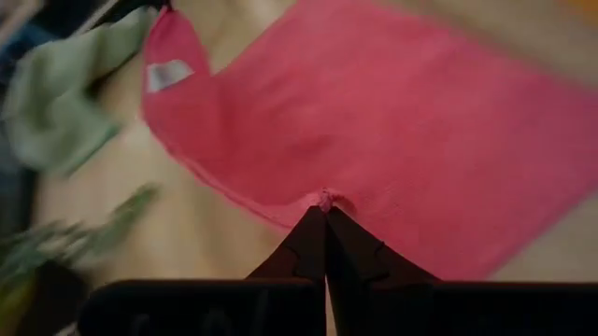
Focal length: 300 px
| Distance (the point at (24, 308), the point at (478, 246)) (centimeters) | 33.6 |
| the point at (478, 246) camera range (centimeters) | 16.4 |
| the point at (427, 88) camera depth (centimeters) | 21.7 |
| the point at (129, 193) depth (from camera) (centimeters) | 32.6 |
